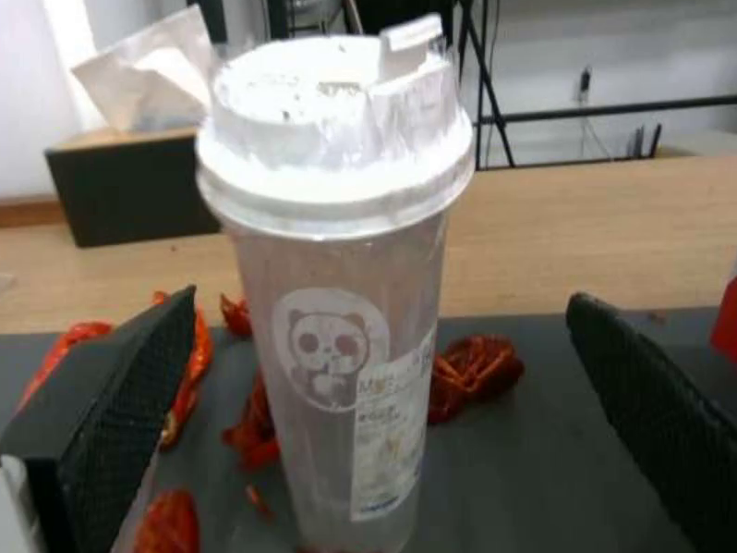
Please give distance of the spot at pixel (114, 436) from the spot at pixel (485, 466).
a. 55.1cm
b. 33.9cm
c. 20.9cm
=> c.
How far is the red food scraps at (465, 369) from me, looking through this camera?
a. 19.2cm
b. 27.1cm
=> b.
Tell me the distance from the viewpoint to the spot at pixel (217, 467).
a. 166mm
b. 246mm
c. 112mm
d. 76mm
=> b.
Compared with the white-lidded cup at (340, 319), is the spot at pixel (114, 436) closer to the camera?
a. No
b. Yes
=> b.
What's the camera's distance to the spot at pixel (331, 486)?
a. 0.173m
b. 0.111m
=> a.
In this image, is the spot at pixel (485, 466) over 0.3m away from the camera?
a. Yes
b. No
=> b.
